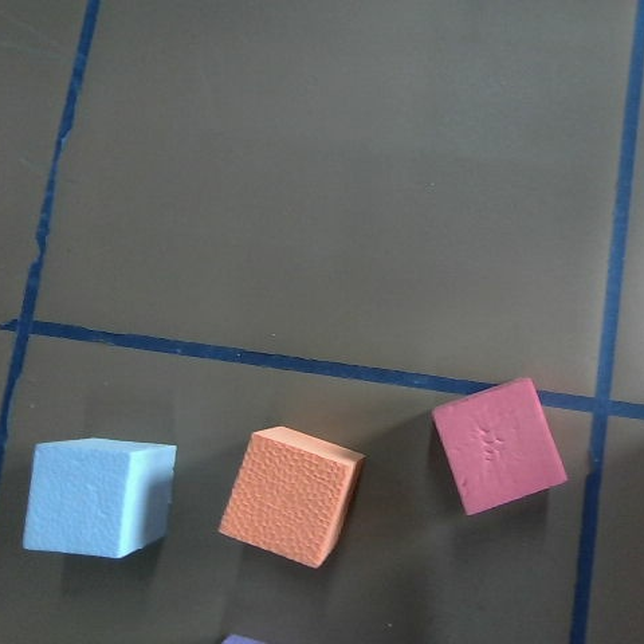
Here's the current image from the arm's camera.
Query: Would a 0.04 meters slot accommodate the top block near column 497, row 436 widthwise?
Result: No.
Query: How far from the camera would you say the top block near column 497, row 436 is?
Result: Maybe 0.352 meters.
